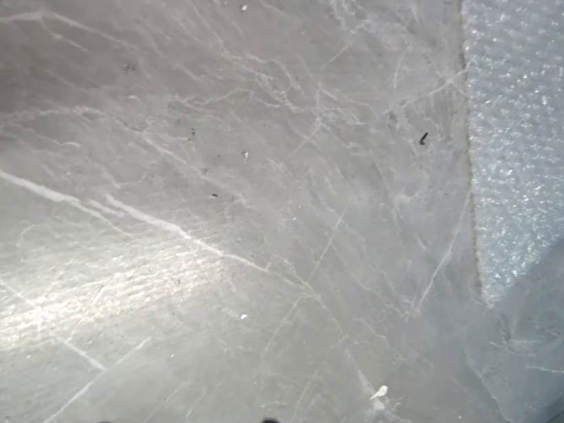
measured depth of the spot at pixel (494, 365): 37.6 cm
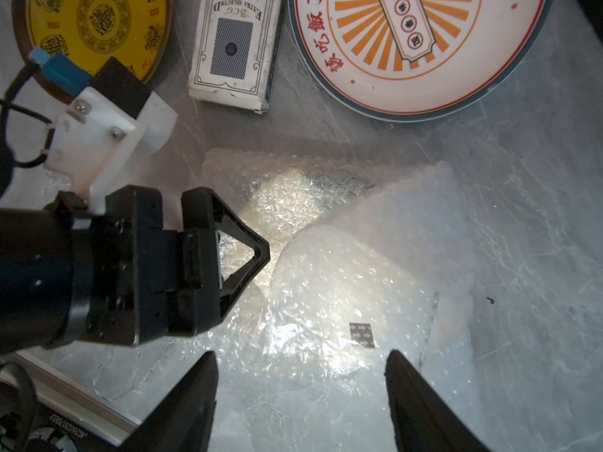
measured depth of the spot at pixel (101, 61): 22.9 cm
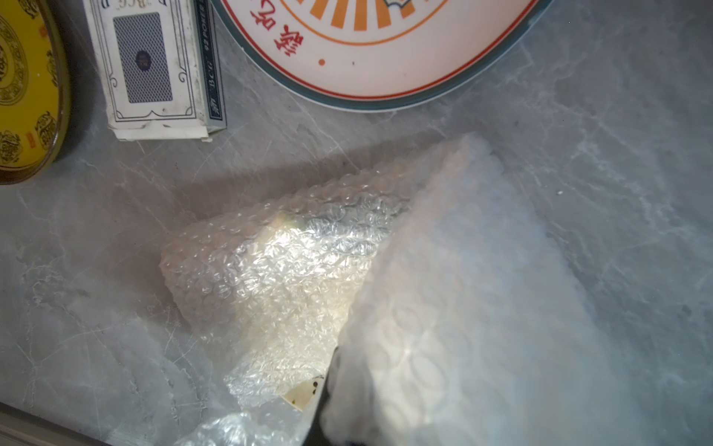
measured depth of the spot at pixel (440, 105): 13.8 cm
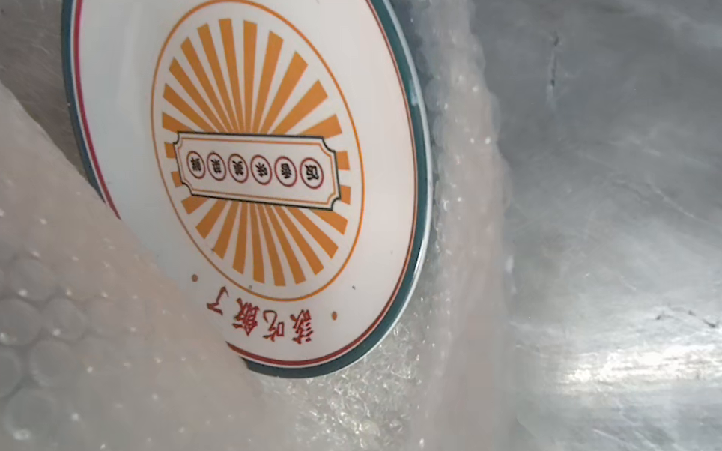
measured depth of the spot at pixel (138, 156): 27.5 cm
